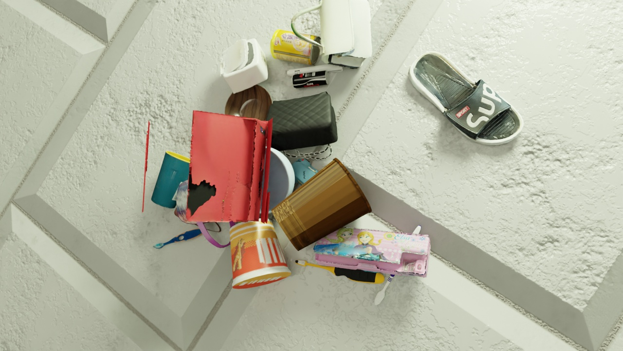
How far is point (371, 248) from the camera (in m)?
0.869
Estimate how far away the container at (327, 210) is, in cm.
90.7
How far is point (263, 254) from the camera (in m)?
0.894
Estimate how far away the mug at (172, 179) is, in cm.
105.8
